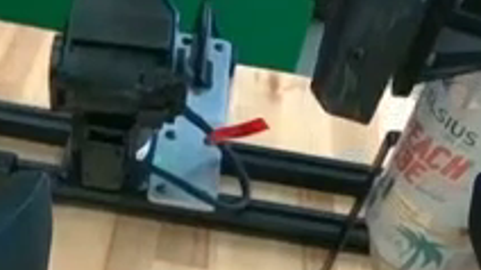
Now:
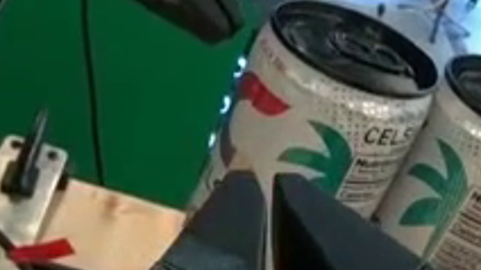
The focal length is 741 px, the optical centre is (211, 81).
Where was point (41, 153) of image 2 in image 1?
[210, 46]
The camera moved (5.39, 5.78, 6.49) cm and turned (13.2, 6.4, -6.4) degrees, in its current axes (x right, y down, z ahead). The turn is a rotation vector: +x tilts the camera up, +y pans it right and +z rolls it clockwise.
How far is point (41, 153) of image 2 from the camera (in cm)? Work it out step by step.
Same point in image 1: (210, 46)
Lens distortion: small
With the camera's turn undone = (210, 46) rotated by (-13.2, -6.4, 6.4) degrees = (120, 214)
Parallax in x = 120 − 41 = 79 px
Pixels from centre = 120 − 211 = -91 px
Depth = (focal length × move right − pixels from centre × move ahead) / parallax = (741 × 5.39 − (-91) × 6.49) / 79 = (3993.99 − (-590.59)) / 79 = 4584.58 / 79 = 58.0 cm
